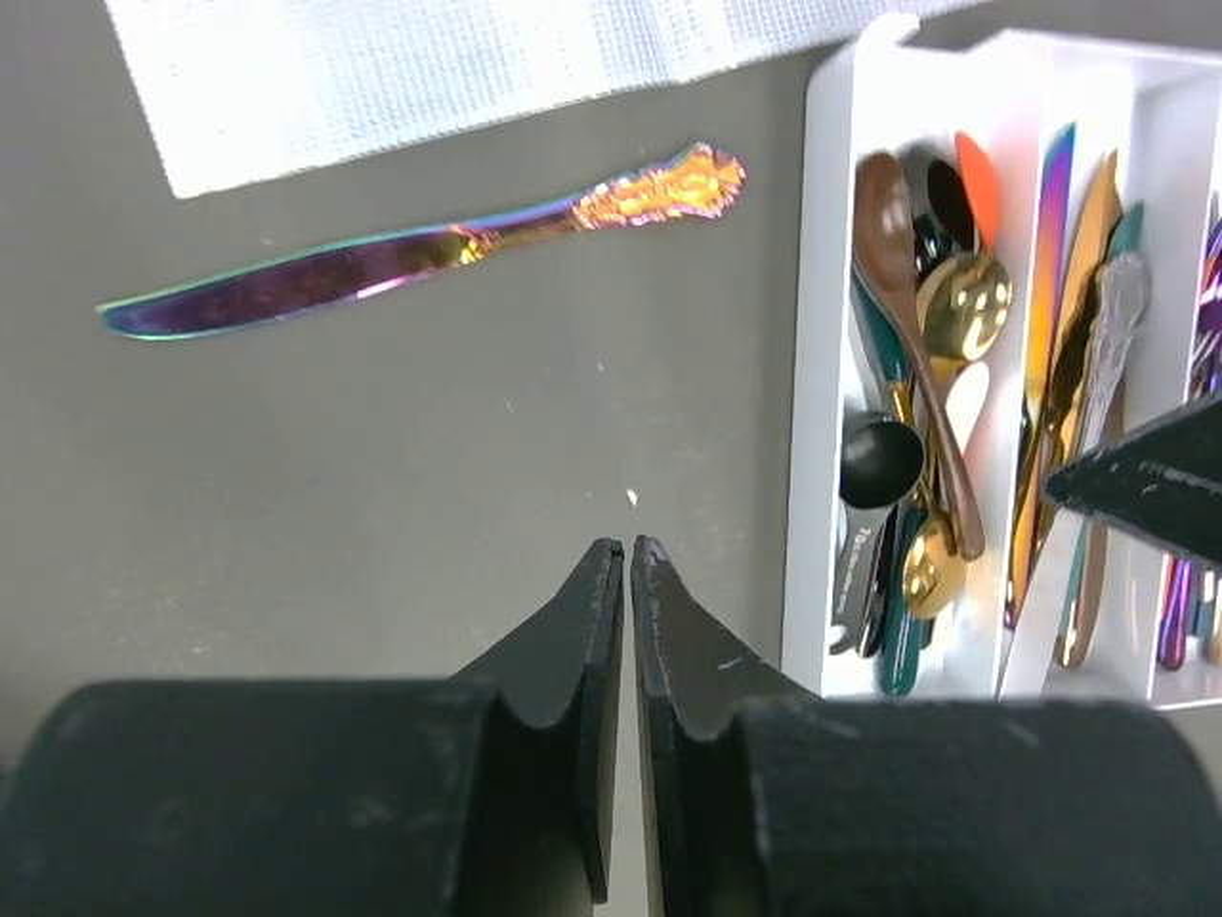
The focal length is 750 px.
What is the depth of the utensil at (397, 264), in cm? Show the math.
Real span: about 22.4 cm
Opposite edges: (132, 336), (744, 170)
Span in the image = sqrt((744 - 132)^2 + (336 - 170)^2) = 634 px
Depth = focal length * real span / span in the image = 750 * 22.4 / 634 = 26.5 cm
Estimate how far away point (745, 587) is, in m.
0.309
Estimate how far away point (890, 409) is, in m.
0.293
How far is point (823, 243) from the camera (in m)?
0.273
